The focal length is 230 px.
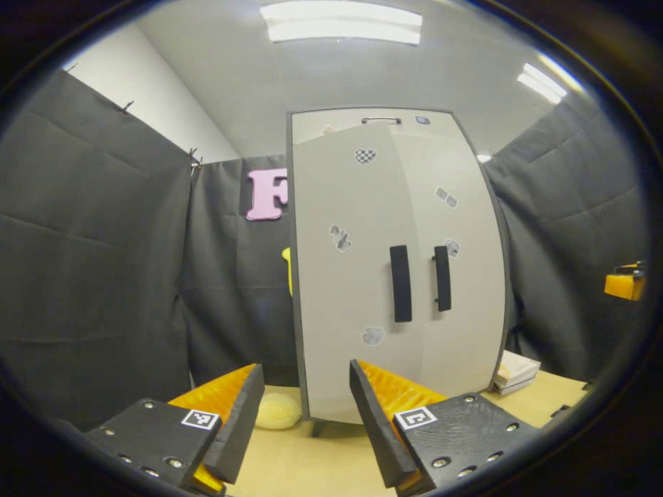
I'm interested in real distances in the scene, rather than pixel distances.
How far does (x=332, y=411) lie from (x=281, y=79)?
2.773 m

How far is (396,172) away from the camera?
48.2cm

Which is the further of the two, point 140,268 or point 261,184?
point 261,184

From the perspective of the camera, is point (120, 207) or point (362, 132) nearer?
point (362, 132)

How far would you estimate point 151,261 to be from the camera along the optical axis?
75.1 cm

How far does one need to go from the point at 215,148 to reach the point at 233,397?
2875 millimetres

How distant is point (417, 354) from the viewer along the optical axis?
414mm

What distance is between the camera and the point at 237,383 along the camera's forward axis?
0.104 metres

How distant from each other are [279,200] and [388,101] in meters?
2.112

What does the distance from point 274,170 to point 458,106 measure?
1996 millimetres

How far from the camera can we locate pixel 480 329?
1.404 ft

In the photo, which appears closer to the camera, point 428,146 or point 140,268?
point 428,146

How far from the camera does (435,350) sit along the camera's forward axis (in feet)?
1.383

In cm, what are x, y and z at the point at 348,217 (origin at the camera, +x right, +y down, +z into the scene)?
(3.8, -7.7, 49.2)

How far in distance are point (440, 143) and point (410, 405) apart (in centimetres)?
67.5

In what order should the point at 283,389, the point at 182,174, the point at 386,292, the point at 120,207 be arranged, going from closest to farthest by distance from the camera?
the point at 386,292 → the point at 120,207 → the point at 283,389 → the point at 182,174

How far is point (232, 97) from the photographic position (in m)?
1.838

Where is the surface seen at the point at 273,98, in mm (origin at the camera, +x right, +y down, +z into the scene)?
(-591, -1925, 1959)

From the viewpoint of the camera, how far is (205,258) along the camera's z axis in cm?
98.2

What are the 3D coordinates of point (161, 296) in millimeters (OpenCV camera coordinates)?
(-736, 244, 767)

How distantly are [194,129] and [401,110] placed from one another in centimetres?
217.8

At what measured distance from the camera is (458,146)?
0.538m

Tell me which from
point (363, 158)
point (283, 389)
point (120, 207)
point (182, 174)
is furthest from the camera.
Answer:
point (182, 174)
